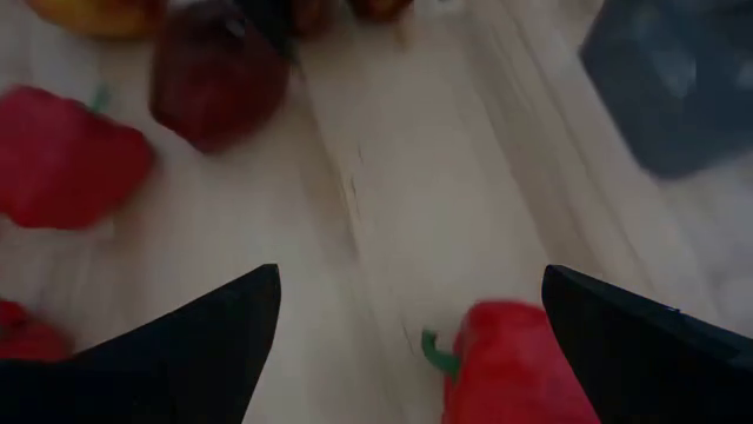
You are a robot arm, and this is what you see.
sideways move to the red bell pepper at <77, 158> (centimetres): 16.7 left
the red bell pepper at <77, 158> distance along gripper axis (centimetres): 9.8
